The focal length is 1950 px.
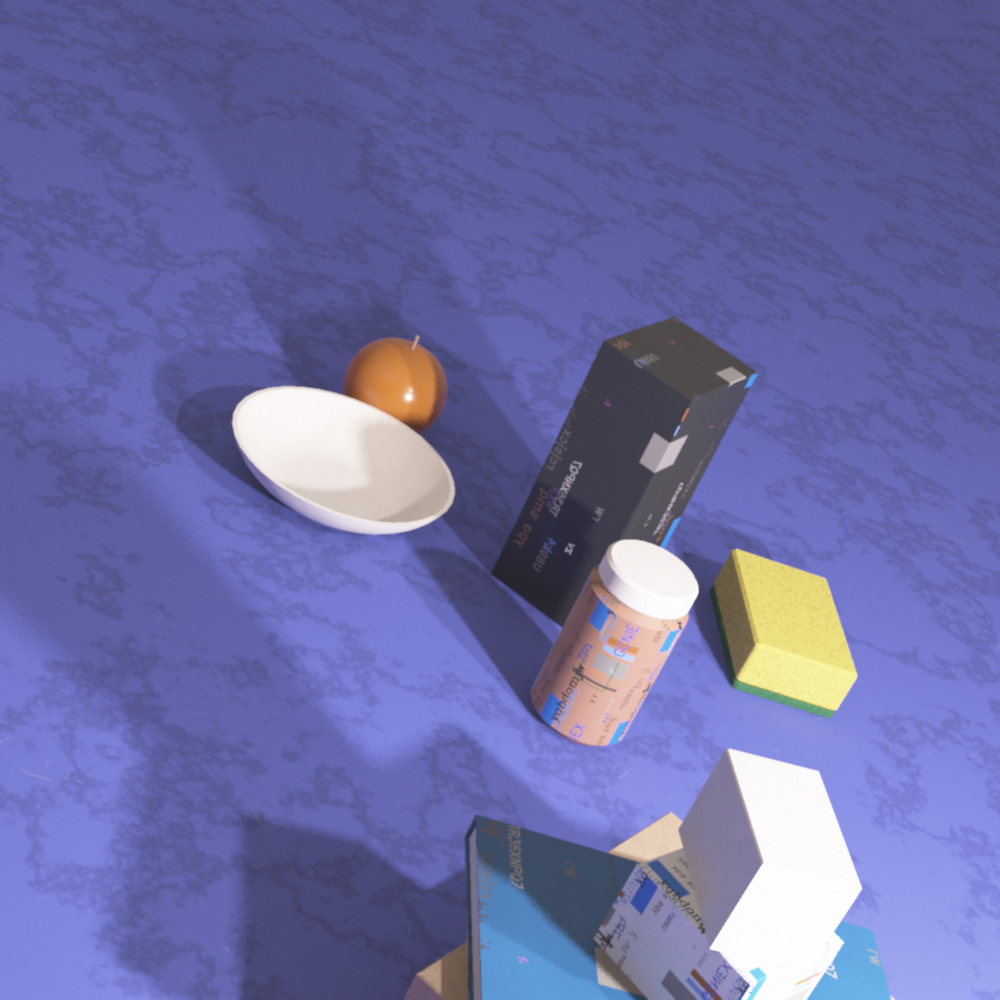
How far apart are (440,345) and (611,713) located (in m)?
0.457

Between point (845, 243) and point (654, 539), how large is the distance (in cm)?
91.6

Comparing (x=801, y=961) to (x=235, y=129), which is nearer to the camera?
(x=801, y=961)

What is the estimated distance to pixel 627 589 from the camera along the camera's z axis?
106.5 cm

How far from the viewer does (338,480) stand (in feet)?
4.088

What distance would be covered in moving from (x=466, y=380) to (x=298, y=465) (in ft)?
0.776

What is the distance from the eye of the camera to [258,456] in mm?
1222

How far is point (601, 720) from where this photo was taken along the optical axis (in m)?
1.102

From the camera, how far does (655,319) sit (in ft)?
5.522

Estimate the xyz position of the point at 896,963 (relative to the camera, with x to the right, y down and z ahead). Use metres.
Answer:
(0.216, 0.253, 1.064)

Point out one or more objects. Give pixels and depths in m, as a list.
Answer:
- jar [614,643]: 1.076 m
- box [767,860]: 0.768 m

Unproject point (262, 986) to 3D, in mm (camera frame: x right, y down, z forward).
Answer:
(-106, 217, 869)

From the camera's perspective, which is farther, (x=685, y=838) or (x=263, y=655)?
(x=263, y=655)

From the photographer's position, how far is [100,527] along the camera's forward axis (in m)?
1.109

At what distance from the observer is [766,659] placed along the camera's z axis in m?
1.221

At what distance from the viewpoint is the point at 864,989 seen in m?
0.885

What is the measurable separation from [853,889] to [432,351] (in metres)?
0.758

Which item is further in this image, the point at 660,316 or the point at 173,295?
the point at 660,316
